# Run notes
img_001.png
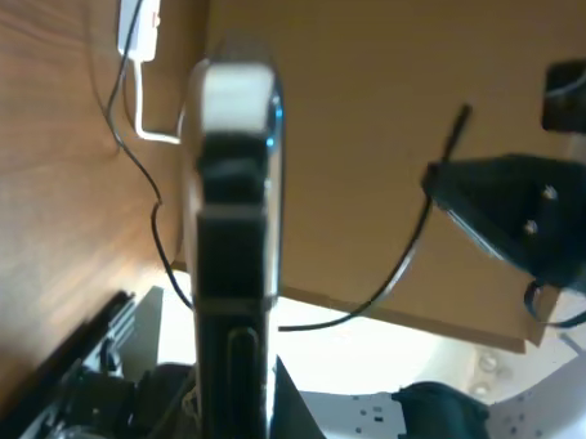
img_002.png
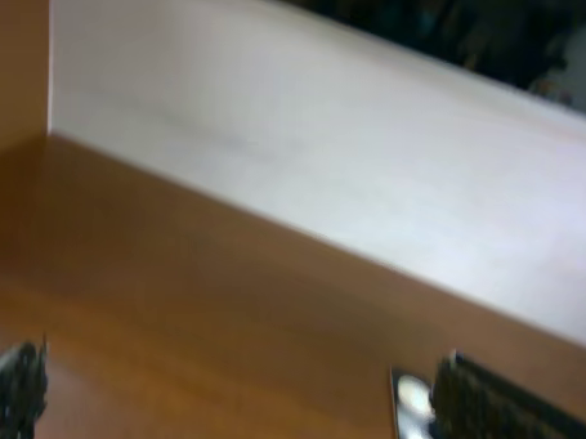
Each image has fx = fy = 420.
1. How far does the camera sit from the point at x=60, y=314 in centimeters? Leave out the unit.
49.0
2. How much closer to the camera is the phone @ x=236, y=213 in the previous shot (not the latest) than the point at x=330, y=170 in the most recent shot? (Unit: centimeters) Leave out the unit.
77.9
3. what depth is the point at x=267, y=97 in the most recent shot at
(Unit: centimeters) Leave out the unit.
77.7
